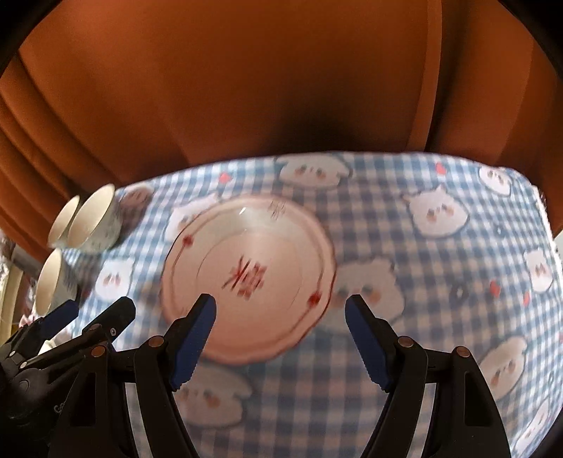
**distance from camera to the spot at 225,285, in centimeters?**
about 22.1cm

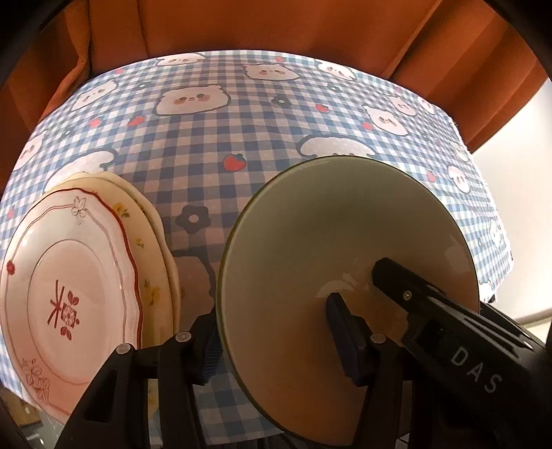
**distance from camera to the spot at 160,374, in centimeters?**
about 5.3cm

